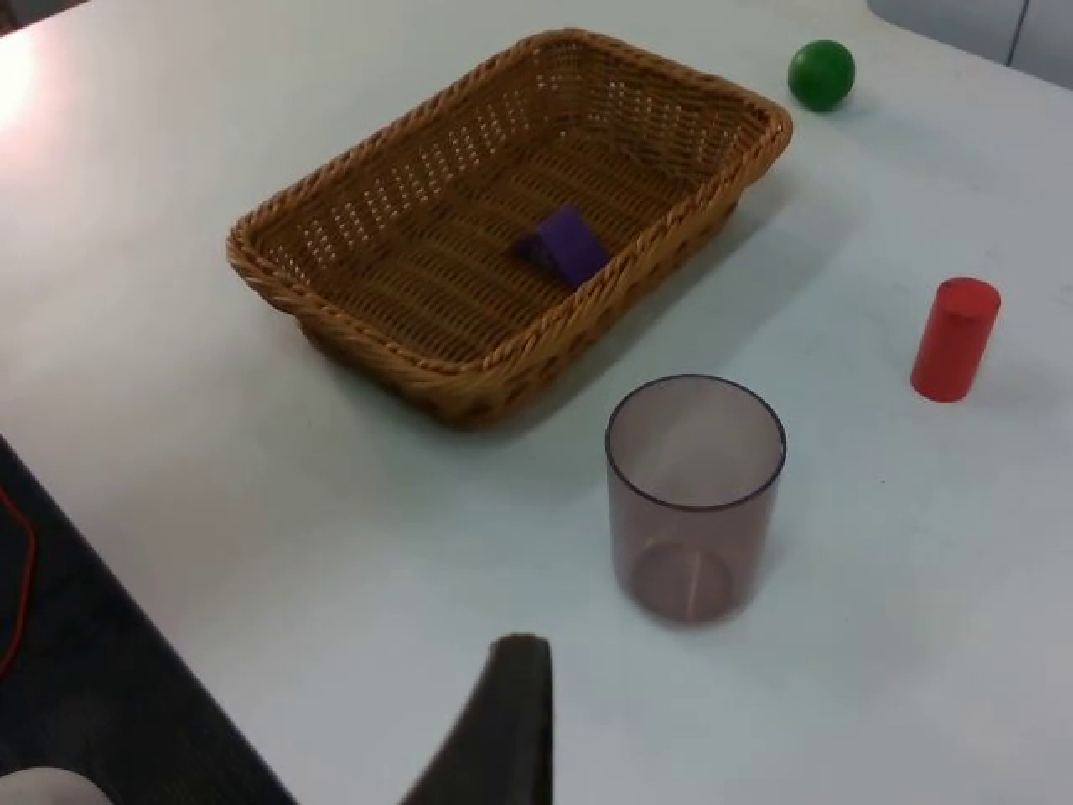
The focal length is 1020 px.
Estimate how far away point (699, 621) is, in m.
0.436
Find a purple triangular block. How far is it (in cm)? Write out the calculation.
Pixel: (564, 247)
Opposite edges: (542, 270), (590, 229)
Apparent span = sqrt((590 - 542)^2 + (270 - 229)^2) = 63 px
Physical span: about 3.6 cm
Depth = focal length * physical span / apparent span = 1020 * 3.6 / 63 = 58.3 cm
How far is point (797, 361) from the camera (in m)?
0.546
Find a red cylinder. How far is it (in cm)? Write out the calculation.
Pixel: (958, 339)
Opposite edges: (935, 399), (975, 278)
Apparent span = sqrt((975 - 935)^2 + (399 - 278)^2) = 127 px
Physical span: about 6.4 cm
Depth = focal length * physical span / apparent span = 1020 * 6.4 / 127 = 51.4 cm
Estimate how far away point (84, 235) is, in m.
0.651
